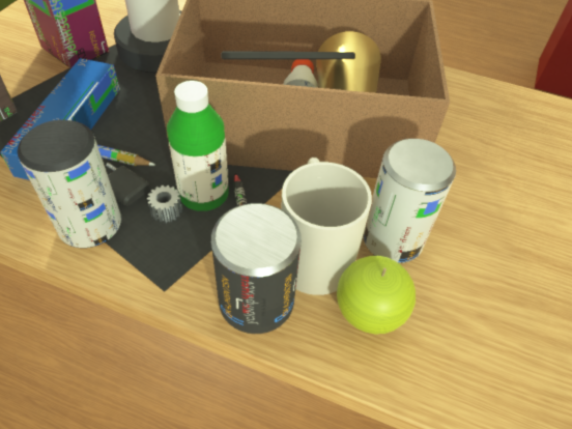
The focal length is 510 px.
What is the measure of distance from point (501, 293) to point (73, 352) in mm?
1208

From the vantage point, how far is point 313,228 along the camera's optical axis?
1.399ft

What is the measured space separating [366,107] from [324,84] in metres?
0.11

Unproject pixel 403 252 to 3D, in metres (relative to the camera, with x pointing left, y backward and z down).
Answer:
(-0.119, -0.516, 0.038)

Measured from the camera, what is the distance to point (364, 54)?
2.069ft

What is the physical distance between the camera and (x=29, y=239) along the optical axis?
535 mm

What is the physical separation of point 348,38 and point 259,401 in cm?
98.8

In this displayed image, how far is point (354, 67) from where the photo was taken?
613 mm

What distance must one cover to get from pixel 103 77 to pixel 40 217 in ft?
0.66

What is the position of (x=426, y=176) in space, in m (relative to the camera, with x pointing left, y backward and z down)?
(-0.123, -0.448, -0.033)

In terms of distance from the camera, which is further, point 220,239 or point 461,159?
point 461,159

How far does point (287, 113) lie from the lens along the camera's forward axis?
54.6cm

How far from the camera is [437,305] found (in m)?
0.51

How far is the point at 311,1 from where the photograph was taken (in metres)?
0.65

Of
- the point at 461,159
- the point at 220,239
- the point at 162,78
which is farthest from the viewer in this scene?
the point at 461,159

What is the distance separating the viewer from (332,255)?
1.492 feet

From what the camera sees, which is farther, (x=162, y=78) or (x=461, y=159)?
(x=461, y=159)

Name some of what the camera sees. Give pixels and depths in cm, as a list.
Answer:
- can [256,266]: 39.6 cm
- marker [122,156]: 59.9 cm
- phone [289,55]: 55.0 cm
